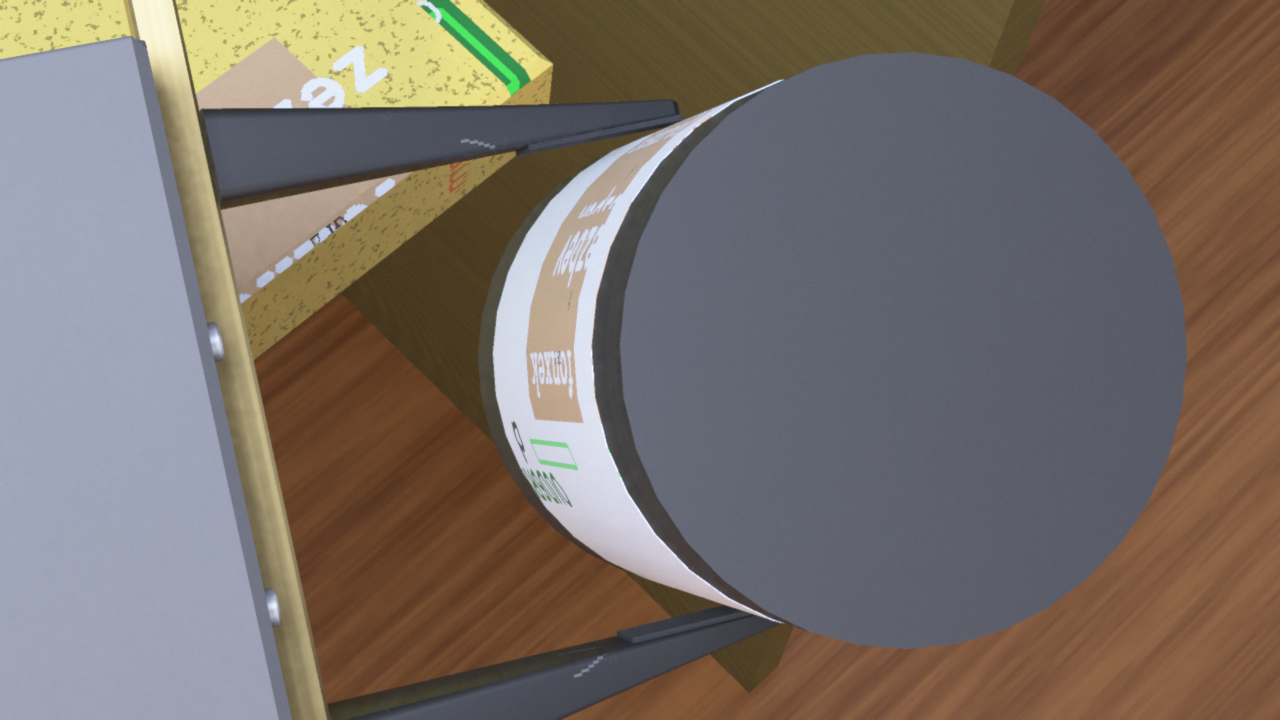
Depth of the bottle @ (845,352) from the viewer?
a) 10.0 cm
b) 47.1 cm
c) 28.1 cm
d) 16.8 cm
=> c
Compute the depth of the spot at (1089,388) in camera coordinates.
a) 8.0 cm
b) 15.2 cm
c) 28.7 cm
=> c
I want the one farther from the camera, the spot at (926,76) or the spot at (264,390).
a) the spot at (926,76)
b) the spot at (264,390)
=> b
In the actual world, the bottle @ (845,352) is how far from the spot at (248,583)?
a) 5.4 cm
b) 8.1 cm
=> b
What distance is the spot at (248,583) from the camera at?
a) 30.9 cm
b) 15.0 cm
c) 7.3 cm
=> a
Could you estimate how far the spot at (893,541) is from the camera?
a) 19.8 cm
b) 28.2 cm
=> b
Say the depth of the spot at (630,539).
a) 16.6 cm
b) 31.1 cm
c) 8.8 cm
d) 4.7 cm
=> b
